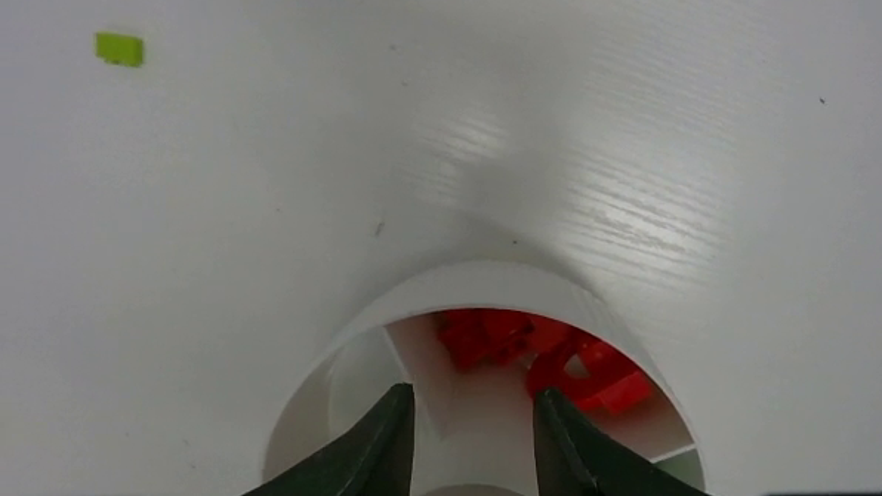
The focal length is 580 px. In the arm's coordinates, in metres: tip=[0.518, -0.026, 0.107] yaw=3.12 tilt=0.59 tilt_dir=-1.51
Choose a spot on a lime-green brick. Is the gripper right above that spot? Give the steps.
Lime-green brick: pixel (123, 51)
Going straight down, the gripper lands at: (488, 308)
Gap right in the image ≈ -0.151 m
Gap up in the image ≈ 0.102 m
Image right, in the arm's axes = (cos(yaw), sin(yaw)) = (cos(3.12), sin(3.12)) = (-1.000, 0.022)
Image up, in the arm's axes = (-sin(yaw), cos(yaw)) = (-0.022, -1.000)
Move = gap right · image right + gap up · image up = -0.151 · (-1.000, 0.022) + 0.102 · (-0.022, -1.000) = (0.149, -0.105) m
New position = tip + move = (0.518, -0.026) + (0.149, -0.105) = (0.667, -0.131) m
Distance to move = √(0.149² + (-0.105)²) = 0.182 m
Lined up (within 0.02 m)? 0.182 ≥ 0.02, so no
